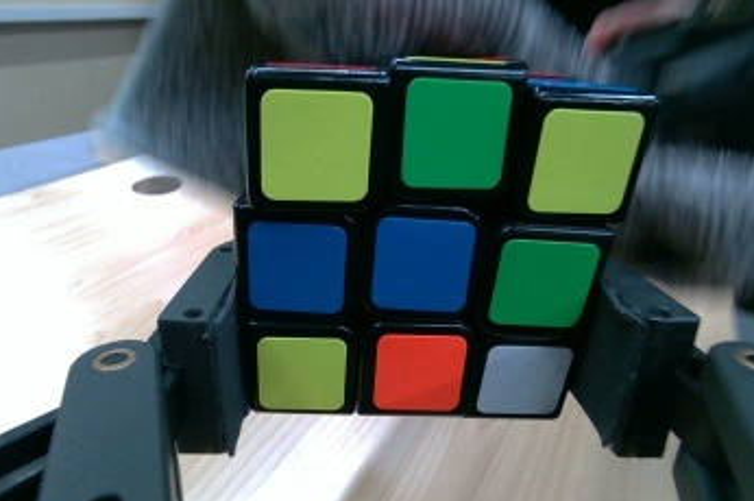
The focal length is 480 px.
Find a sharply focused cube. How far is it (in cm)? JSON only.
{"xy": [426, 251], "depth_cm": 7.8}
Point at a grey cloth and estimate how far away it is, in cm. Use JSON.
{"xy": [698, 208], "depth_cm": 14.3}
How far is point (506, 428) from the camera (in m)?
0.255
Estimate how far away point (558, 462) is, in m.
0.239
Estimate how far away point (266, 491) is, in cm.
21.3
